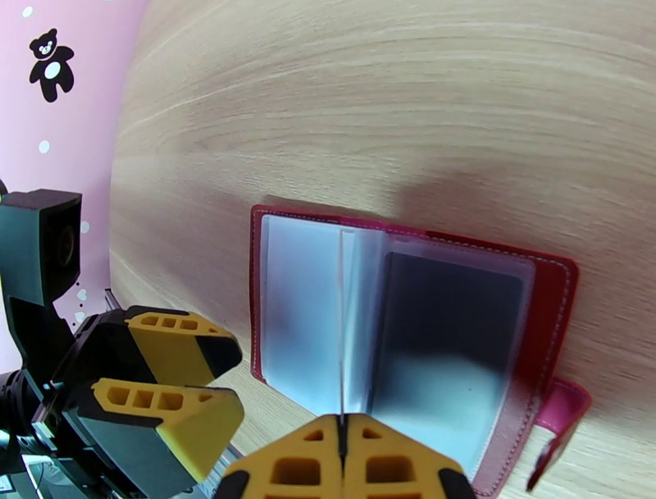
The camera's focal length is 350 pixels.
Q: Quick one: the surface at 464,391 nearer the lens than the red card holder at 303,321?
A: yes
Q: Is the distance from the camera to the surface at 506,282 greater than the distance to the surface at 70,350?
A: no
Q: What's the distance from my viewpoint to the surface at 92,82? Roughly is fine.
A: around 0.41 m
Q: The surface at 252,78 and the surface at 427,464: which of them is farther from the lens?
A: the surface at 252,78
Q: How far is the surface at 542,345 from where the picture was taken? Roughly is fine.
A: around 0.09 m
